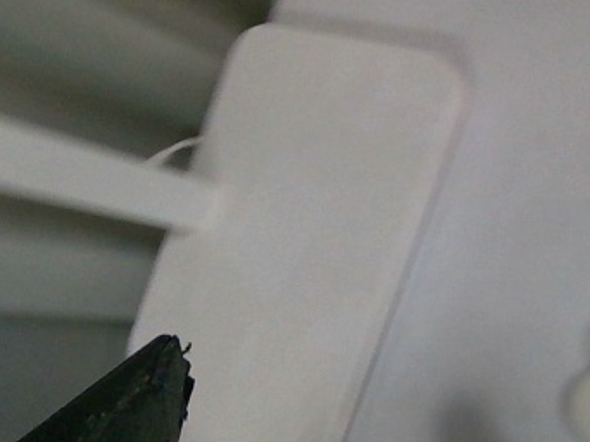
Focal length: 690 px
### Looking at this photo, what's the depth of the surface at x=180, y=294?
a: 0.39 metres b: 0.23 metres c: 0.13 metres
a

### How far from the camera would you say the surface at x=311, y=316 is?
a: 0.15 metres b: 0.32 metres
b

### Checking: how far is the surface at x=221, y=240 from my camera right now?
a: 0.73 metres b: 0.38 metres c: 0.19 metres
b

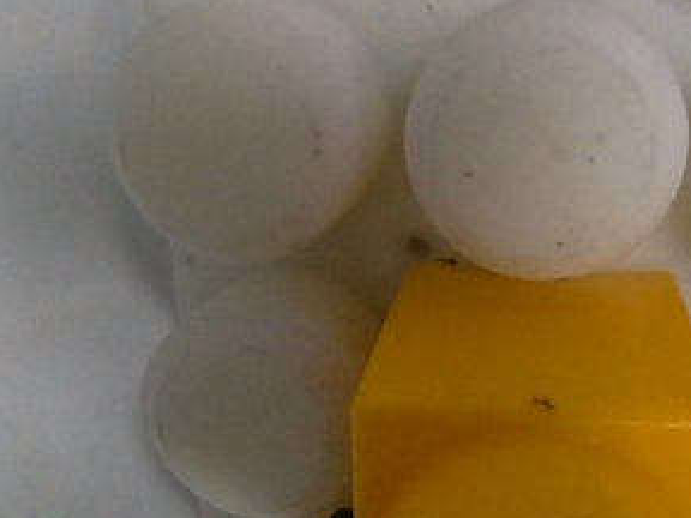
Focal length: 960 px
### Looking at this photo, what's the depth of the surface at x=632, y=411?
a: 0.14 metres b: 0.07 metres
b

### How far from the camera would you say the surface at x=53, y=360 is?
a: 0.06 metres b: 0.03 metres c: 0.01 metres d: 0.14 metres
d

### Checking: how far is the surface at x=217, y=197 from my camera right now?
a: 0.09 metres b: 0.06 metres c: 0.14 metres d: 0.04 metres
a

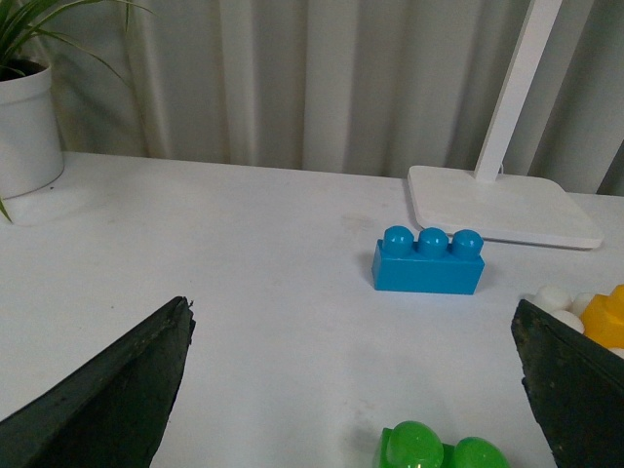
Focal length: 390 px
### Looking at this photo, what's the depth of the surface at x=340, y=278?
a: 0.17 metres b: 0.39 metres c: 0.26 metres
b

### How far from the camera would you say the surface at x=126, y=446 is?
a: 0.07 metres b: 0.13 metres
a

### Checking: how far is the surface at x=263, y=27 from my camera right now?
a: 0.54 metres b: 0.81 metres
a

